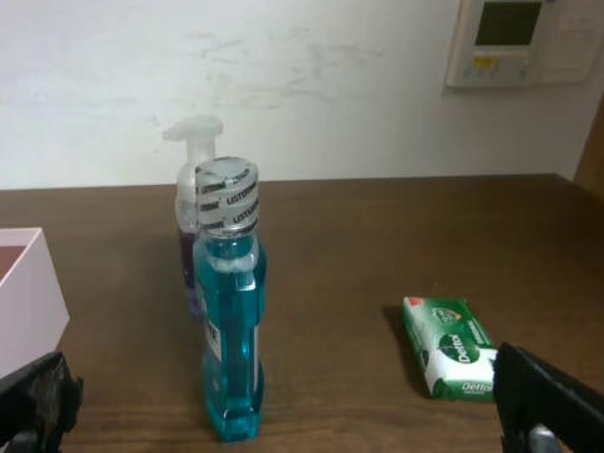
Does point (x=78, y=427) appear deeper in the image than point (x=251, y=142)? no
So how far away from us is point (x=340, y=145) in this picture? roughly 25.1 inches
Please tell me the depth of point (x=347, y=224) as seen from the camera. roughly 20.7 inches
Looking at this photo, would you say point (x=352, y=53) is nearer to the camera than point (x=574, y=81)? yes
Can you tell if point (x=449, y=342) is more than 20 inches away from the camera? no
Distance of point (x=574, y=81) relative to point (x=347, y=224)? roughly 17.4 inches
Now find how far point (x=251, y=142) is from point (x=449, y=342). roughly 16.2 inches
